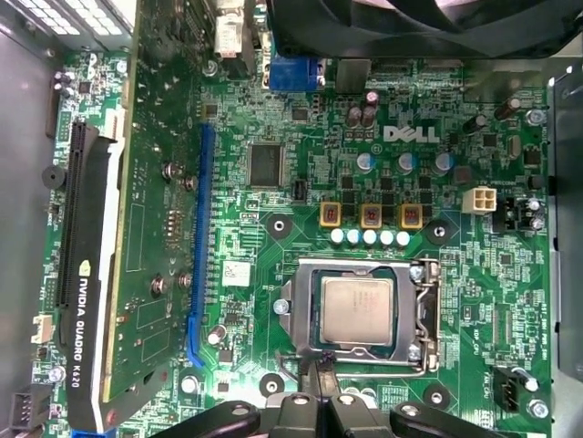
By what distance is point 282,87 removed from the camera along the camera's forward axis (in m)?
0.175

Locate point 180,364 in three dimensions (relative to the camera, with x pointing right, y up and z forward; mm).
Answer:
(-52, -67, 172)

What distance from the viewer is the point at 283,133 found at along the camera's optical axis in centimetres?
17.8

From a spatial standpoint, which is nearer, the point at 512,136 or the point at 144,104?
the point at 144,104

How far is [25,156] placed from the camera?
178mm

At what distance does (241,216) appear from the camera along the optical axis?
17.6 cm

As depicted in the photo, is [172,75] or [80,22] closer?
[172,75]

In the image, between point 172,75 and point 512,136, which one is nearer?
point 172,75

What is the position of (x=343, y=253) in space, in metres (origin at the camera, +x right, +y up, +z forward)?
(0.025, -0.014, 0.170)

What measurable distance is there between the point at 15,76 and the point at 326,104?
15.3 centimetres

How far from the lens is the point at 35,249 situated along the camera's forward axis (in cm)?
17.9

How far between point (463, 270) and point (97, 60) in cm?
21.3

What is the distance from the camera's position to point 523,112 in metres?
0.170

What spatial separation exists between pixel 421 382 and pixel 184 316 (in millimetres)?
110

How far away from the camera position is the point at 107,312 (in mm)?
104

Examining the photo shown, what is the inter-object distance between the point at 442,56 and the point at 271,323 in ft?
0.430

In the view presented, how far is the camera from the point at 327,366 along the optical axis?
15.2cm
